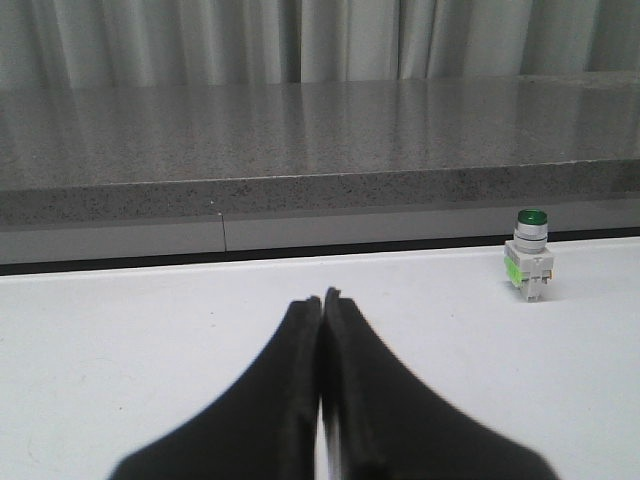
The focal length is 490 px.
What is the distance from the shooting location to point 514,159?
0.531 metres

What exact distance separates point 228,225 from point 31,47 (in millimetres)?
845

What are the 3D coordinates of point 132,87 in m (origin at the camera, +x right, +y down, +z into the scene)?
(-0.421, -0.292, 1.105)

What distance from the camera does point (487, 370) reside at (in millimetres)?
371

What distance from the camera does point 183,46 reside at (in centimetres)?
110.3

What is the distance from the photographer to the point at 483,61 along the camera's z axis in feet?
3.850

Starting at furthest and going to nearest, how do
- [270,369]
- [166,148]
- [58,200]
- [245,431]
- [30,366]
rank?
[166,148] → [58,200] → [30,366] → [270,369] → [245,431]

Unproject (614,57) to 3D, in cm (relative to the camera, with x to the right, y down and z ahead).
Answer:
(70.3, -38.4, 118.4)

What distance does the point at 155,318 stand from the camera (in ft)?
1.450

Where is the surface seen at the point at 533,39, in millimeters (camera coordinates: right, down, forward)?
(504, -423, 1173)

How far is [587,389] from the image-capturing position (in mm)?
350

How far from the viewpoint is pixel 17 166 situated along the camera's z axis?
21.64 inches

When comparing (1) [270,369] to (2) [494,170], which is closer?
(1) [270,369]

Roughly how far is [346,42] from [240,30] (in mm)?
237

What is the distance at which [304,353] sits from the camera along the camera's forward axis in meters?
0.095

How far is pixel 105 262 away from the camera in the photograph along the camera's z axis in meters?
0.534

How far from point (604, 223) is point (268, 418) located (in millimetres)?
590

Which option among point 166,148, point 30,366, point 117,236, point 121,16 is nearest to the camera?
point 30,366

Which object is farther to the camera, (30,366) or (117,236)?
(117,236)

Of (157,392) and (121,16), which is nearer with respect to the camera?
(157,392)

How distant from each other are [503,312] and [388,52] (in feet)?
2.582

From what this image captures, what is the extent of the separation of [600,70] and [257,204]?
106.2cm

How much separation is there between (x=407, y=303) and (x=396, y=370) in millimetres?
380
